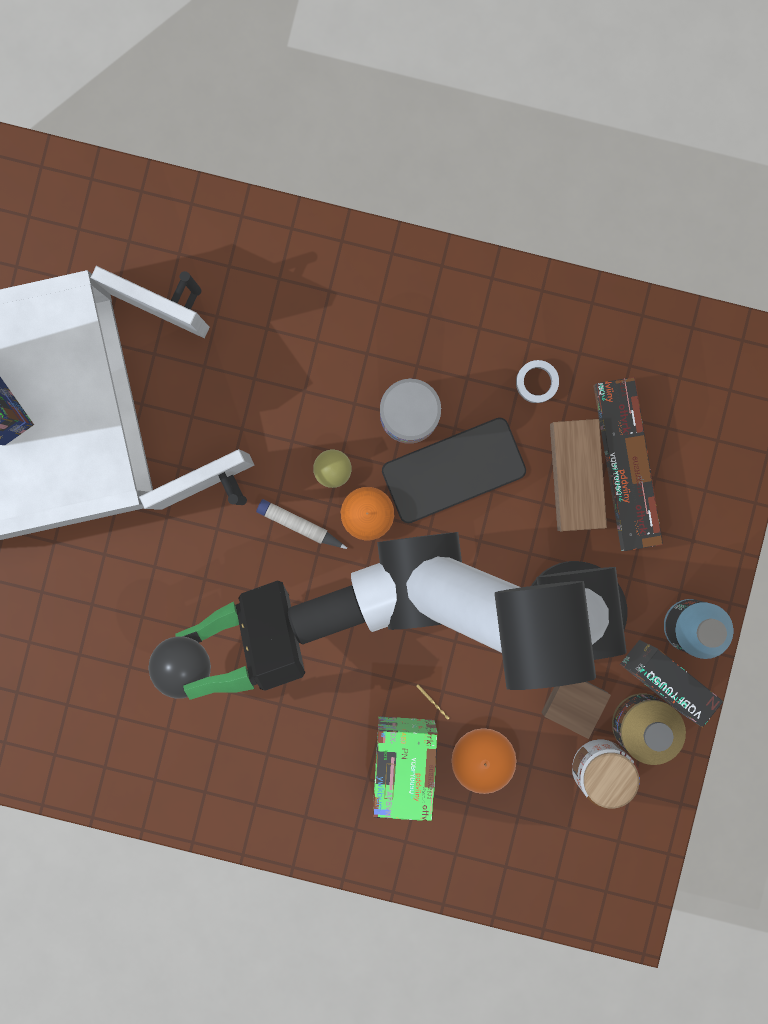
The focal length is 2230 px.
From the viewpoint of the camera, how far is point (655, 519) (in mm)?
2469

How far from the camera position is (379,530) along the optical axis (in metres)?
2.464

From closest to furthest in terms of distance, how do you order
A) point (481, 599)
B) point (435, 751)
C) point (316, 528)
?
point (481, 599), point (435, 751), point (316, 528)

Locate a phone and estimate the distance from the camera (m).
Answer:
[454,470], 2.502 m

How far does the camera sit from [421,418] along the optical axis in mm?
2388

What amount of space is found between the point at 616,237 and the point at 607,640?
2.977ft

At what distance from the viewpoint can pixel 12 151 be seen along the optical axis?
8.239 feet

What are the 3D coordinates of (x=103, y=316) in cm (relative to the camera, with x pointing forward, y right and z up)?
(249.6, -31.4, 21.9)

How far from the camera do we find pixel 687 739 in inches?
98.79

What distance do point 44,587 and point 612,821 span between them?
27.24 inches

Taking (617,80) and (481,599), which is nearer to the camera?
(481,599)

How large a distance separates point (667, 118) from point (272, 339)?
0.876 m

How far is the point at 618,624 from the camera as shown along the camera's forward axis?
2.393 m

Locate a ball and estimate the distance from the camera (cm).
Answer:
(332,468), 246.7 cm

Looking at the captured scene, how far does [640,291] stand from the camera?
251.1cm

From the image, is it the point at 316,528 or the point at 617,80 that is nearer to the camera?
the point at 316,528

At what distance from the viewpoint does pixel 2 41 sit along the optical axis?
3117 millimetres

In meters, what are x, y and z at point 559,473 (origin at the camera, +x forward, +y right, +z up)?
(2.454, 0.193, 0.042)

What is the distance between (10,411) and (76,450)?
0.425 ft
